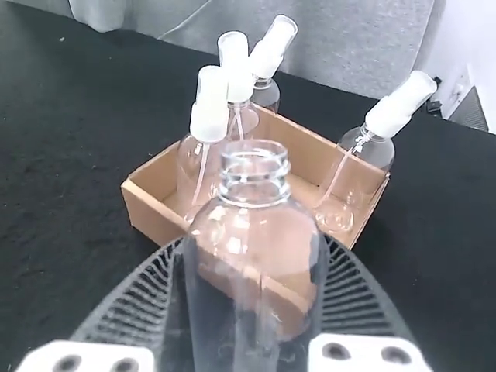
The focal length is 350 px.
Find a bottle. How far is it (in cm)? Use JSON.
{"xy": [256, 277], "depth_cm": 9.6}
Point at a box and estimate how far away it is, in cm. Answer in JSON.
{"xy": [153, 201], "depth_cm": 23.9}
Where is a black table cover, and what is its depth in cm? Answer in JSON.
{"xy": [94, 102], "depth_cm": 37.7}
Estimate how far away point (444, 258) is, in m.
0.289
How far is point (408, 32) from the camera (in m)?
0.435
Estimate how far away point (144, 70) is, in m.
0.424
